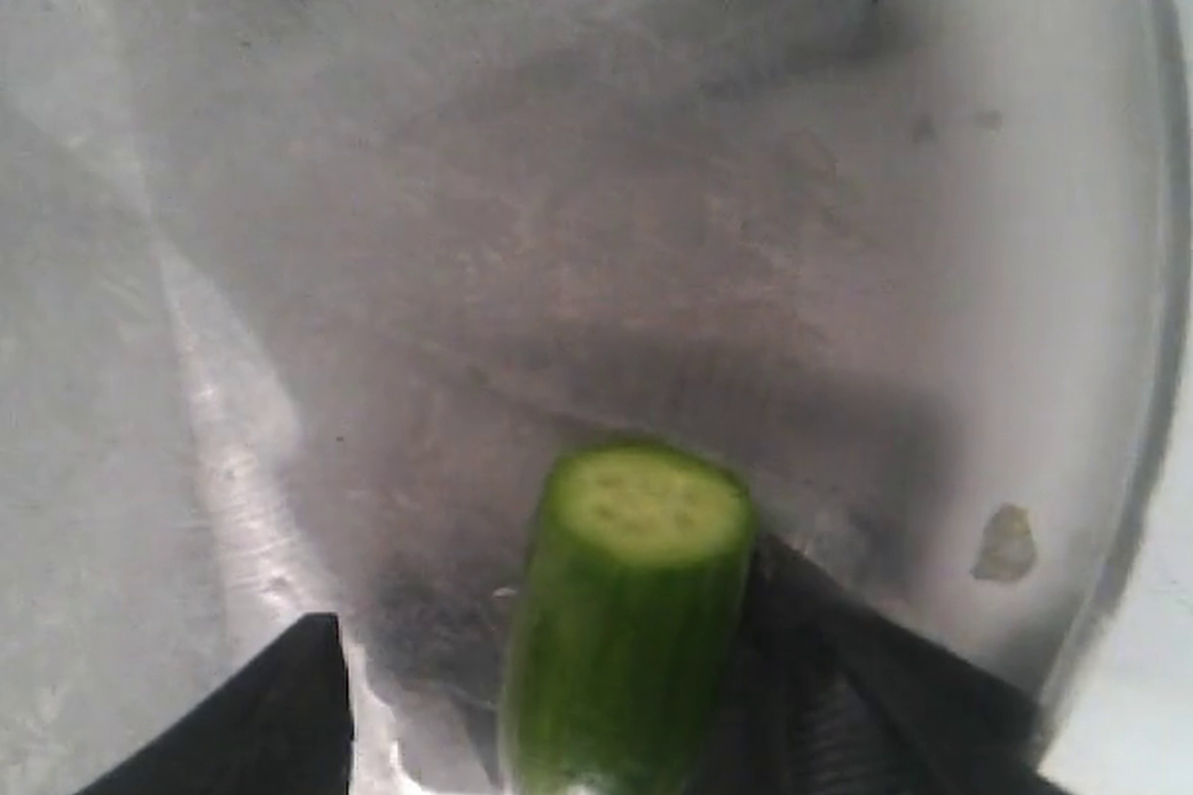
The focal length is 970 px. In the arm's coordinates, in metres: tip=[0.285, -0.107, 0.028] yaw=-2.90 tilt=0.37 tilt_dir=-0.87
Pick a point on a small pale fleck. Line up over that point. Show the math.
Small pale fleck: at (1006, 544)
Spot straight below the gripper: (574, 684)
Error right in the image ≈ 0.051 m
Error up in the image ≈ 0.019 m
Image right, in the arm's axes = (cos(yaw), sin(yaw)) = (cos(-2.90), sin(-2.90)) = (-0.971, -0.239)
Image up, in the arm's axes = (-sin(yaw), cos(yaw)) = (0.239, -0.971)
Move = error right · image right + error up · image up = 0.051 · (-0.971, -0.239) + 0.019 · (0.239, -0.971) = (-0.045, -0.031) m
Goal = tip + move = (0.285, -0.107) + (-0.045, -0.031) = (0.240, -0.138) m
Length of the move = √((-0.045)² + (-0.031)²) = 0.055 m
Lined up before the move (within 0.02 m)? 0.055 ≥ 0.02, so no
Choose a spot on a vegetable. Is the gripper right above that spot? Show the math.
Vegetable: at (627, 626)
Spot straight below the gripper: (574, 684)
Error right in the image ≈ 0.008 m
Error up in the image ≈ 0.012 m
Image right, in the arm's axes = (cos(yaw), sin(yaw)) = (cos(-2.90), sin(-2.90)) = (-0.971, -0.239)
Image up, in the arm's axes = (-sin(yaw), cos(yaw)) = (0.239, -0.971)
Move = error right · image right + error up · image up = 0.008 · (-0.971, -0.239) + 0.012 · (0.239, -0.971) = (-0.005, -0.014) m
Goal = tip + move = (0.285, -0.107) + (-0.005, -0.014) = (0.280, -0.121) m
Length of the move = √((-0.005)² + (-0.014)²) = 0.015 m
Lined up (within 0.02 m)? 0.015 < 0.02, so yes
